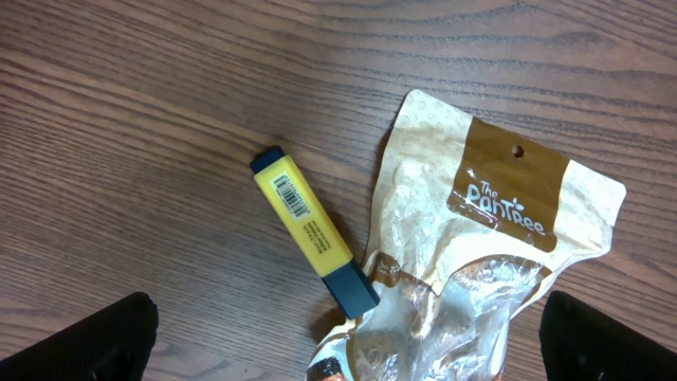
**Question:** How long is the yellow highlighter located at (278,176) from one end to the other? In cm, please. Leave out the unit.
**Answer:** 11.6

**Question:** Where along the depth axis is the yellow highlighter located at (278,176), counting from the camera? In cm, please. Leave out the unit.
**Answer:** 20.3

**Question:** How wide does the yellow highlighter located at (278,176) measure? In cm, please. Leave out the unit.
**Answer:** 2.4

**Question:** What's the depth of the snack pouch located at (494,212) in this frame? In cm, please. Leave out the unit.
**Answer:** 19.6

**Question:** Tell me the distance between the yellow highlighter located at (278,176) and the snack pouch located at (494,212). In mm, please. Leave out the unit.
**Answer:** 127

